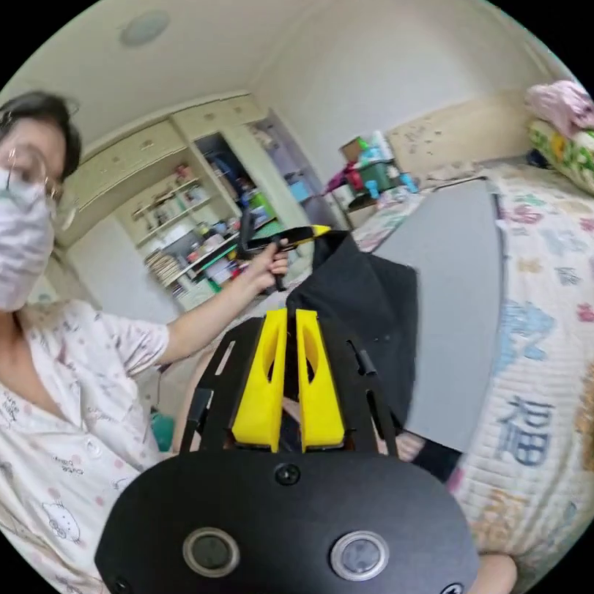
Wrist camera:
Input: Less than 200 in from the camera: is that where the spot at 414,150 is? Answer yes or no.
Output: Yes.
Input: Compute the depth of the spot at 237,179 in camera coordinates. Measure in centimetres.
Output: Estimated at 349.4 cm.
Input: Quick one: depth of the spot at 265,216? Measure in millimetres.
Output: It's about 3749 mm away.
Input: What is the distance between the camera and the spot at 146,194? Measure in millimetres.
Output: About 3252 mm from the camera.
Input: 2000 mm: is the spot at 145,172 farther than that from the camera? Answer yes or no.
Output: Yes.
